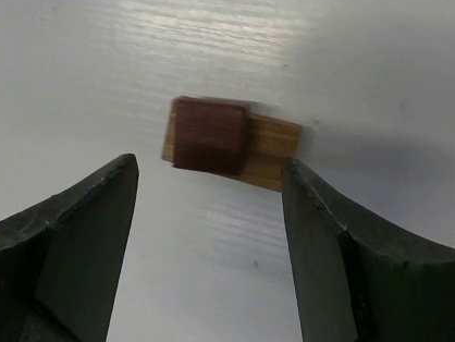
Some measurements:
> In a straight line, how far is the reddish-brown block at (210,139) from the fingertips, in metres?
Around 0.037m to the reddish-brown block at (210,139).
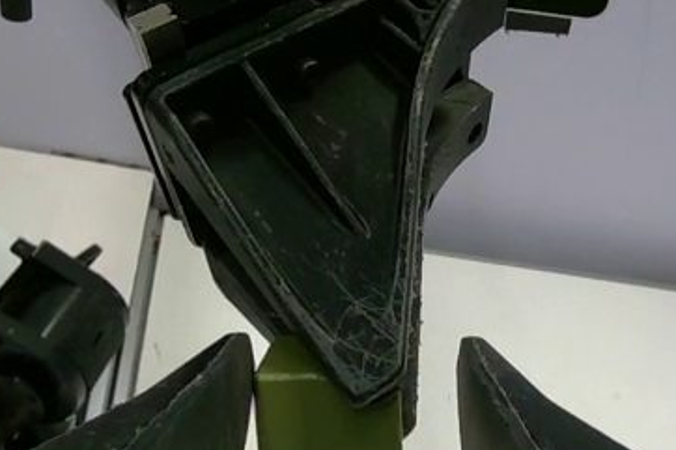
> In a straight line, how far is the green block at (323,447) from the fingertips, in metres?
Around 0.021m to the green block at (323,447).
